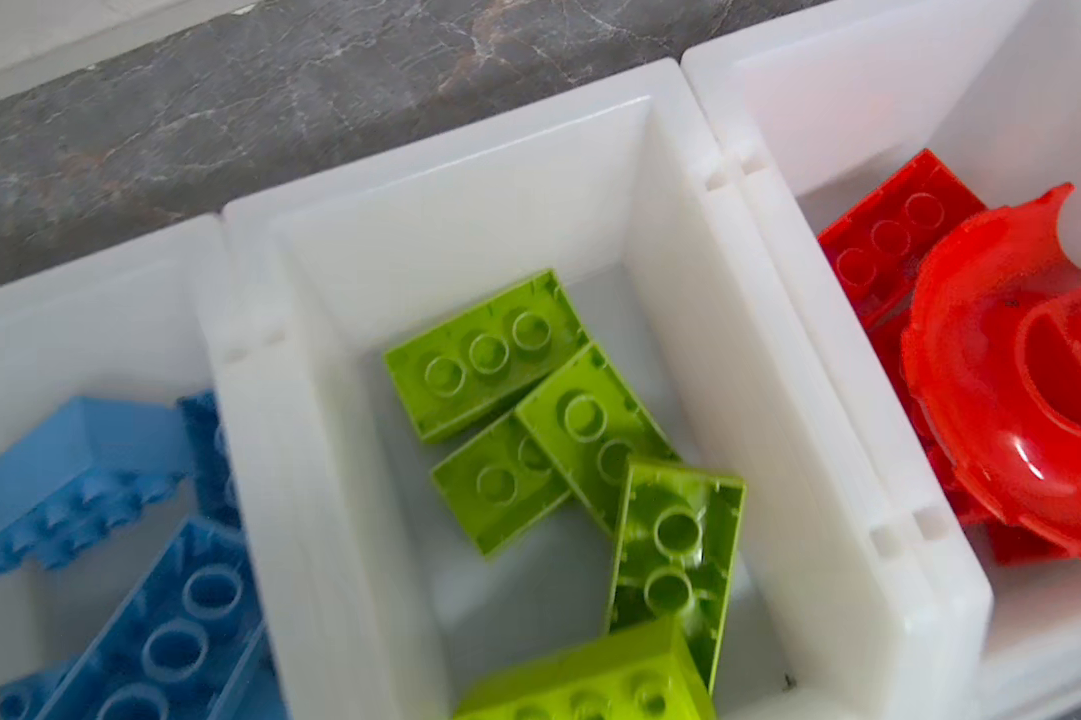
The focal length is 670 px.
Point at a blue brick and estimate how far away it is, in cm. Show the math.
Pixel: (105, 457)
Opposite edges: (30, 432), (102, 538)
Span in the image = √((102 − 30)² + (538 − 432)²) = 128 px
True span ≈ 3.5 cm
Depth = focal length × true span ÷ span in the image = 670 × 3.5 ÷ 128 = 18.3 cm
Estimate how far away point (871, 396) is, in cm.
14.9
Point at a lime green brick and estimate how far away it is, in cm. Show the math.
Pixel: (679, 524)
Opposite edges: (614, 564), (731, 584)
Span in the image = √((731 − 614)² + (584 − 564)²) = 119 px
True span ≈ 3.2 cm
Depth = focal length × true span ÷ span in the image = 670 × 3.2 ÷ 119 = 18.0 cm
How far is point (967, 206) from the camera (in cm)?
22.4
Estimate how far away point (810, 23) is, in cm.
17.5
